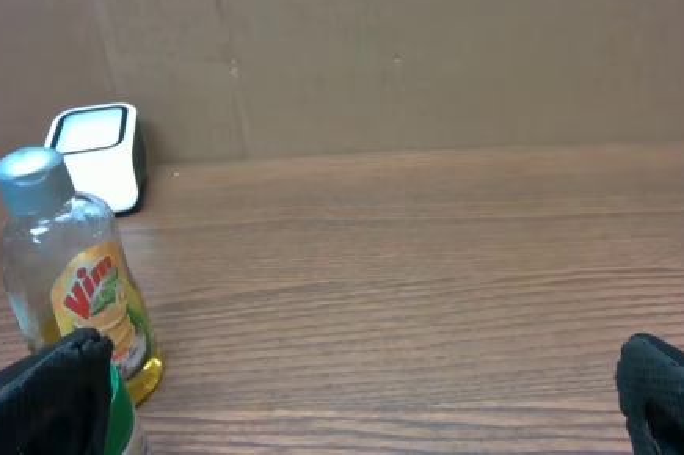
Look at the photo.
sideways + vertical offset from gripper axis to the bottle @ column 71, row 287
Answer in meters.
0.159 metres left; 0.094 metres down
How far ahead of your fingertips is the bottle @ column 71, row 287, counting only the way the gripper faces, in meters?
0.141 metres
